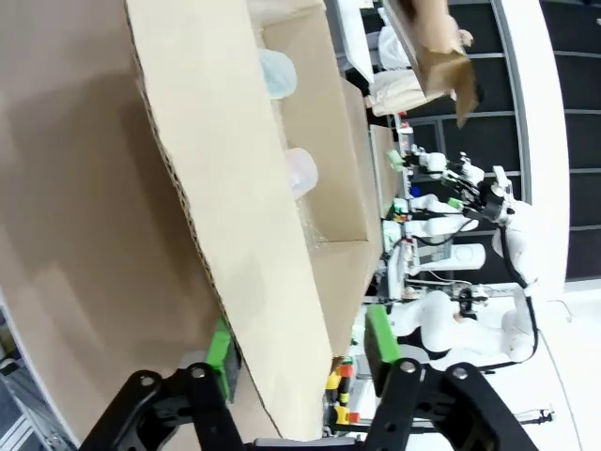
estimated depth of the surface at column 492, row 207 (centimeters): 83.3
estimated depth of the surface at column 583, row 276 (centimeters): 406.5
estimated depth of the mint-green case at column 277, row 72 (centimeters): 37.3
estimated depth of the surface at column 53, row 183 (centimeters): 16.4
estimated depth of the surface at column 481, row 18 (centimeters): 364.5
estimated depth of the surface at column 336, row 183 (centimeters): 49.2
